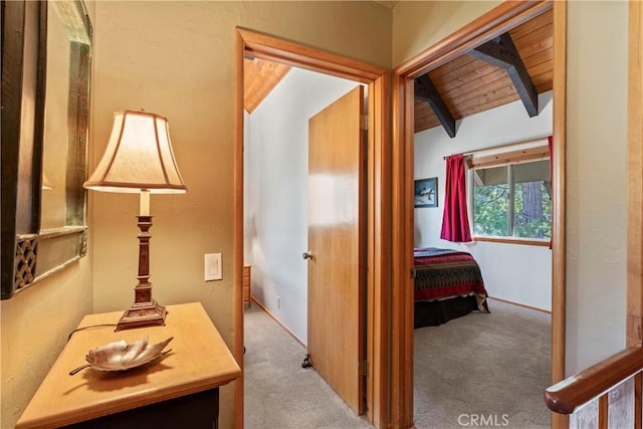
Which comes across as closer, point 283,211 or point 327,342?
point 327,342

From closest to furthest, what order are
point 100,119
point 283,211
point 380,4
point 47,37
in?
point 47,37
point 100,119
point 380,4
point 283,211

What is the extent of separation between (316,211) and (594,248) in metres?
1.73

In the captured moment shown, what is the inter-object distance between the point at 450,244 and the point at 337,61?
443 centimetres

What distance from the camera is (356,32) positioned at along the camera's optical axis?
1735 millimetres

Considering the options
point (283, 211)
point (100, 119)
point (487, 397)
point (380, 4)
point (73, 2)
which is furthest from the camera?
point (283, 211)

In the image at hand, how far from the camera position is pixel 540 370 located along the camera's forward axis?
250 cm

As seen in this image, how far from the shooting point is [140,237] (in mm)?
1022

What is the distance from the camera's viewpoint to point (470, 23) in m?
1.39

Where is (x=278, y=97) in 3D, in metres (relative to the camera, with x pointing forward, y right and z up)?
(3.62, -0.49, 1.35)

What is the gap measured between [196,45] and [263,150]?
278cm

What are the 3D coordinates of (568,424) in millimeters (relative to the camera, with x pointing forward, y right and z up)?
(794, 627, -534)

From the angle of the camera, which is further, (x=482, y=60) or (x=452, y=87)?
(x=452, y=87)

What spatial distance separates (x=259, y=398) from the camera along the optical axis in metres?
2.09

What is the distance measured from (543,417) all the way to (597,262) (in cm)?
151

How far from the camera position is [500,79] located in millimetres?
4199

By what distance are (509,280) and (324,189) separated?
3579mm

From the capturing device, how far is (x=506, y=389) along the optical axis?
2.24 metres

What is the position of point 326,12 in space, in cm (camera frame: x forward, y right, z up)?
(165, 2, 107)

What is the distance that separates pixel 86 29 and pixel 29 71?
64 centimetres

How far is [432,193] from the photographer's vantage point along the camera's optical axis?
5.67 meters

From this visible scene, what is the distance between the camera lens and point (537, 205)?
427 centimetres

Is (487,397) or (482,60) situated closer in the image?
(487,397)
